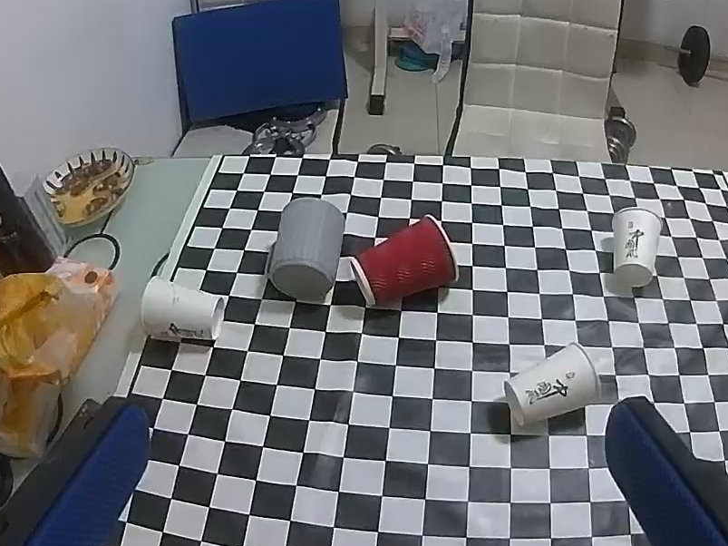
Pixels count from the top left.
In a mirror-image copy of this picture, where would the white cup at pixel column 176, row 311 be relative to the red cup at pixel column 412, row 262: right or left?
Right
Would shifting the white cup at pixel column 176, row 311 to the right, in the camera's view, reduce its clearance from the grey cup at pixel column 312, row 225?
Yes
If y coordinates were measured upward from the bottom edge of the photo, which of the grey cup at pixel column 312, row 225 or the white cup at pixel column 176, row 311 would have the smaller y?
The white cup
